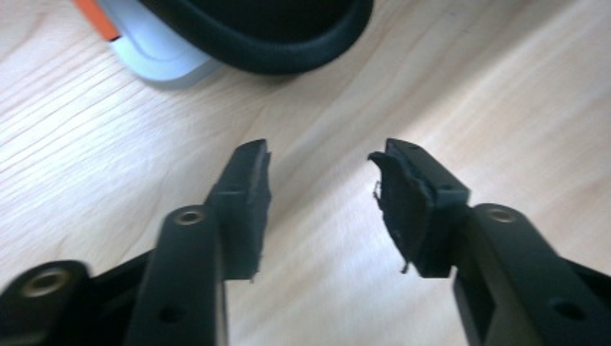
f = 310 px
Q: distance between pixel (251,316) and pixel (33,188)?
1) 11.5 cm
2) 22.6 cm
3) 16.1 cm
1
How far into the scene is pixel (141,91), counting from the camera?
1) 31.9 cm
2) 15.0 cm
2
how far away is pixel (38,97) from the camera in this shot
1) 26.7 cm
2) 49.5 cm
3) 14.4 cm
3
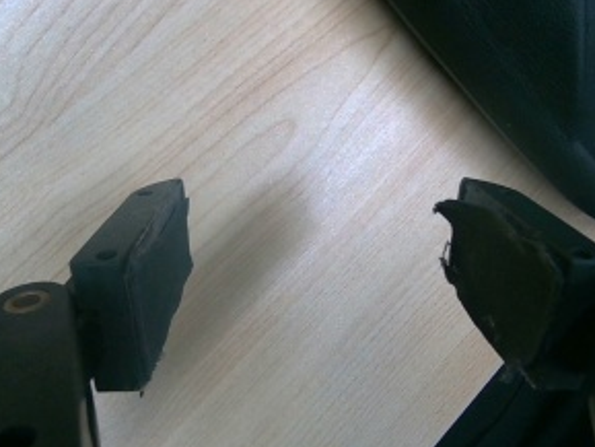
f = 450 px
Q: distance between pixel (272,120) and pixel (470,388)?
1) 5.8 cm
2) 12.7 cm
2
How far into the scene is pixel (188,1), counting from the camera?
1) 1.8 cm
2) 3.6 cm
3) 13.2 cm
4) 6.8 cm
3
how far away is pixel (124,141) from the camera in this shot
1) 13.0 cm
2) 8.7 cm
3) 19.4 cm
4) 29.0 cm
1
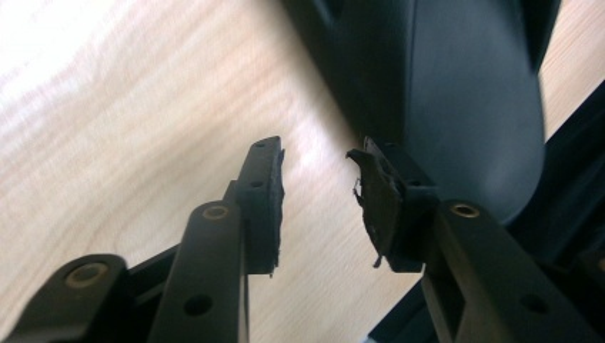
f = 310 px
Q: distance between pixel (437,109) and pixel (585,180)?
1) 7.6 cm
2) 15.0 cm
2
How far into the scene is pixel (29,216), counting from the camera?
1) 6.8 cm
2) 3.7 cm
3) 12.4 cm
3
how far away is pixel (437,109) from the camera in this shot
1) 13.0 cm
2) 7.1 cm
1
